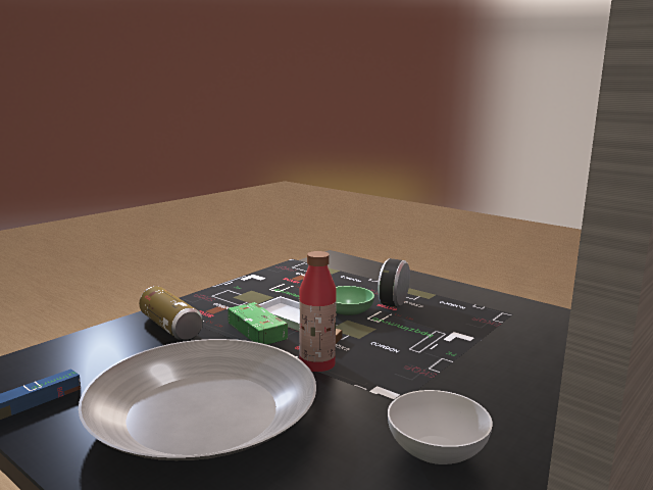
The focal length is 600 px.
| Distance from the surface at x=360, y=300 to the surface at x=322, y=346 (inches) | 10.2 |
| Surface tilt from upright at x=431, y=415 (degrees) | 43 |
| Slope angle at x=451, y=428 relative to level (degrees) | 39 |
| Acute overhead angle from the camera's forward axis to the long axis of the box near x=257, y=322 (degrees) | 35 |
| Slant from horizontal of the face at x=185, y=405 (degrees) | 0 |
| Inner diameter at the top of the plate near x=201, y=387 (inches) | 10.7 |
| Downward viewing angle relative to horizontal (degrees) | 16 |
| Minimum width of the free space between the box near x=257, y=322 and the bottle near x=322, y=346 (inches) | 2.7 |
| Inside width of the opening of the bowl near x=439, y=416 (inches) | 4.3 |
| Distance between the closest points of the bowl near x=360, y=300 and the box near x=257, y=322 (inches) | 4.1 |
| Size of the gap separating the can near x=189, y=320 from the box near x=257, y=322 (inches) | 2.1 |
